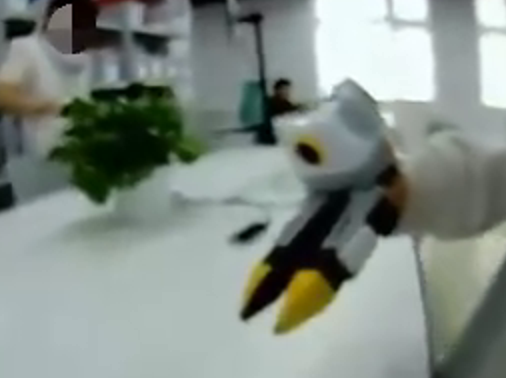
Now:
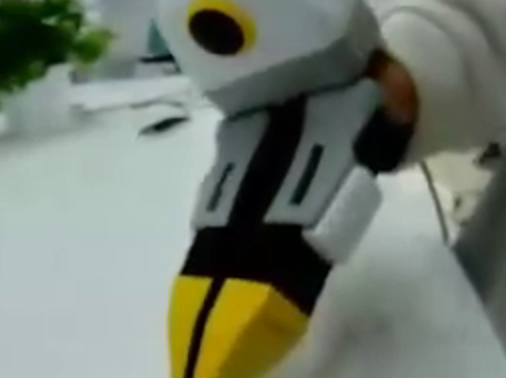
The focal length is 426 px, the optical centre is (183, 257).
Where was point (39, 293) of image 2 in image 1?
out of view
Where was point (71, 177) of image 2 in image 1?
[174, 283]
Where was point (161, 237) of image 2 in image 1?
[237, 352]
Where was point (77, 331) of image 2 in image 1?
out of view
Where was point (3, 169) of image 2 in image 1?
[117, 263]
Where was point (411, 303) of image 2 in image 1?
out of view
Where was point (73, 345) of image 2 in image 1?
out of view
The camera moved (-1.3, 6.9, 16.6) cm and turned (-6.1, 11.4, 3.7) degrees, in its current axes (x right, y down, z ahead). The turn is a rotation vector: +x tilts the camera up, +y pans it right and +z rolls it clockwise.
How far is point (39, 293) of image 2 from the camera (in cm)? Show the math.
Match in image 1: out of view, so can't triangulate
Estimated depth ≈ 25.2 cm
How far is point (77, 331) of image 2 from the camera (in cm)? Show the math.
Match in image 1: out of view, so can't triangulate
Estimated depth ≈ 21.7 cm
